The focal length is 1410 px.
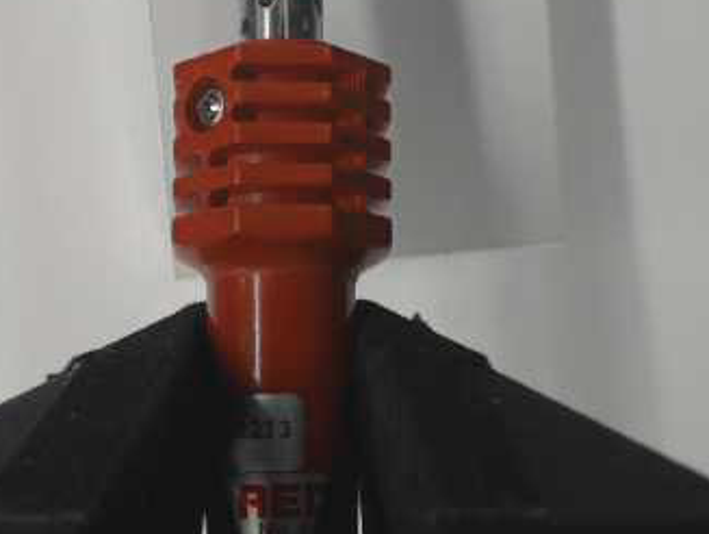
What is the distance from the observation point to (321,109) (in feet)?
0.49

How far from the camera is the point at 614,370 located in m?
0.21

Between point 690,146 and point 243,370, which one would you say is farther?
point 690,146

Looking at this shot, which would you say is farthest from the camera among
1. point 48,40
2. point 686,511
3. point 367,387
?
point 48,40

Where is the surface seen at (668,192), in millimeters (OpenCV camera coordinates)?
(47, -11, 215)

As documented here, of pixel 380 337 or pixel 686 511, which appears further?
pixel 380 337

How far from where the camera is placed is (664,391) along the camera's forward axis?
216mm

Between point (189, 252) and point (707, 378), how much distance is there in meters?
0.10

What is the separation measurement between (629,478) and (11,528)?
38mm

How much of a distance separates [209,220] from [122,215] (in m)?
0.06

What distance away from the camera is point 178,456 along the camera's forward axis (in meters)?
0.12

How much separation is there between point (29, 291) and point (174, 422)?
9.6 cm

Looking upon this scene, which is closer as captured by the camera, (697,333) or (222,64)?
(222,64)

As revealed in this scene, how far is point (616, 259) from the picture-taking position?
21.5 centimetres

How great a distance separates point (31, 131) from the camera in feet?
0.68

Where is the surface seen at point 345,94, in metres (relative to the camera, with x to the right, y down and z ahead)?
(-0.001, -0.018, 0.151)

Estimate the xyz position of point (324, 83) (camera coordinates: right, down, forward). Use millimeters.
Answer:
(-3, -19, 149)

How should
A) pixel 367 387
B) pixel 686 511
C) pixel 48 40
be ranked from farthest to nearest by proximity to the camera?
pixel 48 40, pixel 367 387, pixel 686 511

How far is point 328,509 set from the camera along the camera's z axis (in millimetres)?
144

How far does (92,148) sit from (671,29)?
88 millimetres

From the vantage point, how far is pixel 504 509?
0.08m

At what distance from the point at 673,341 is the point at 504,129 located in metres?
0.05

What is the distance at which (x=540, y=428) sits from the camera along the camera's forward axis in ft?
0.33
